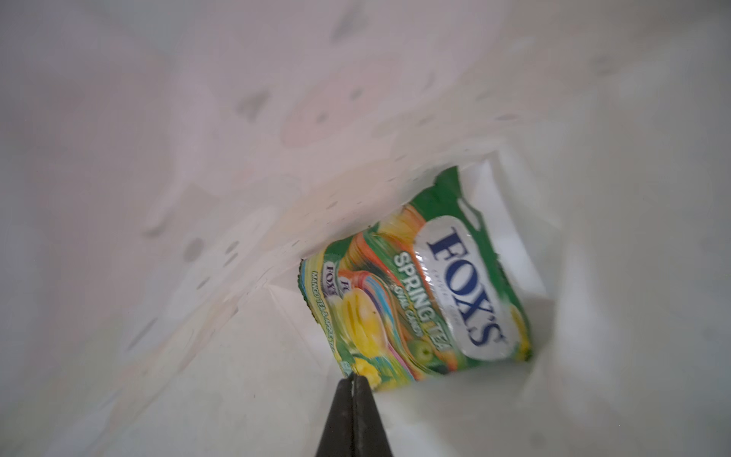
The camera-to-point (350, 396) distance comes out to 0.081 meters.
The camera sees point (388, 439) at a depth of 0.178 meters.
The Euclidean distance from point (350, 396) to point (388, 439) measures 0.129 meters.
